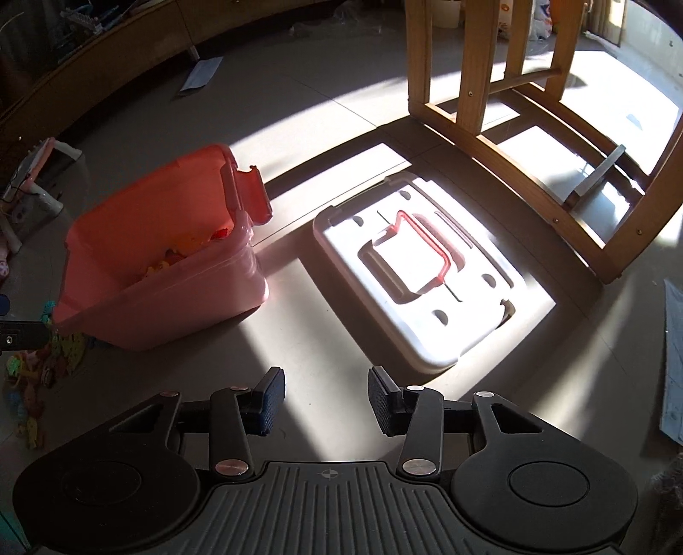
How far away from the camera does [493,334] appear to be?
0.365m

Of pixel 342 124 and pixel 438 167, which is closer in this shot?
pixel 438 167

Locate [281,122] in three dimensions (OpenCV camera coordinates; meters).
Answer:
(-0.094, -0.390, 0.625)

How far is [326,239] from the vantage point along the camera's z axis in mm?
439

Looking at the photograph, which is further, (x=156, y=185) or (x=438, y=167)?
(x=438, y=167)

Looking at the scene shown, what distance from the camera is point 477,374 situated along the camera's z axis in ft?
1.141

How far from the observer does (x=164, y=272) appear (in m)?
0.276

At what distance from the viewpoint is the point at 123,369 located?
418 millimetres

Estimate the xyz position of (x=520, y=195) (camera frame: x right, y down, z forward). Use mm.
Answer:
(334, -176, 450)

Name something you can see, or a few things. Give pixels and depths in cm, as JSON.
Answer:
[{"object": "pink handle", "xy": [427, 243], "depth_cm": 41.7}]

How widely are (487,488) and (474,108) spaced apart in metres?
0.549

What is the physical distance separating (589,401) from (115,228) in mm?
717

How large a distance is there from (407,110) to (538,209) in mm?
334

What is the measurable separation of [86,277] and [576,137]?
3.347ft

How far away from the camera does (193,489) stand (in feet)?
0.162

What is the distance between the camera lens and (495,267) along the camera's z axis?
15.16 inches

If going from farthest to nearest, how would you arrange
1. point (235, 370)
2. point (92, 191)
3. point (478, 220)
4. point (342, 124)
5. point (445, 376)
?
point (92, 191) > point (342, 124) > point (478, 220) > point (235, 370) > point (445, 376)

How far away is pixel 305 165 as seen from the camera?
0.544 m
